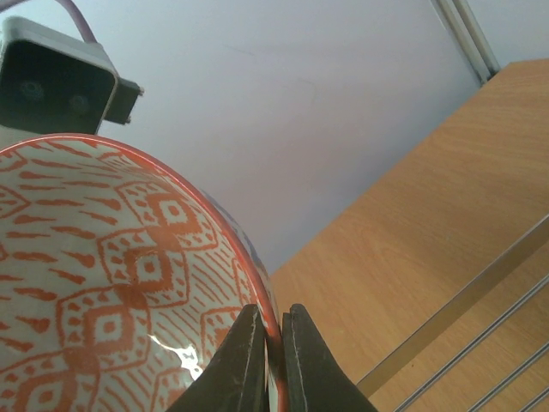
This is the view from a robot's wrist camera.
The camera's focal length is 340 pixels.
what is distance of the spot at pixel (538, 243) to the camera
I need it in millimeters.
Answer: Roughly 291 mm.
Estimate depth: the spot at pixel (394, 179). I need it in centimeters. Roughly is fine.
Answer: Approximately 52 cm.
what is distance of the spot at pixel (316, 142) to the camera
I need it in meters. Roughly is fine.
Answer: About 0.57 m from the camera.
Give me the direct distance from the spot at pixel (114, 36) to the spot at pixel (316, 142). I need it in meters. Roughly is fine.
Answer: Around 0.34 m, point to point.
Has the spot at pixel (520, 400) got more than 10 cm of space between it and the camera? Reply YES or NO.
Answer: YES.
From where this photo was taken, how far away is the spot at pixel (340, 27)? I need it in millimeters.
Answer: Around 521 mm.
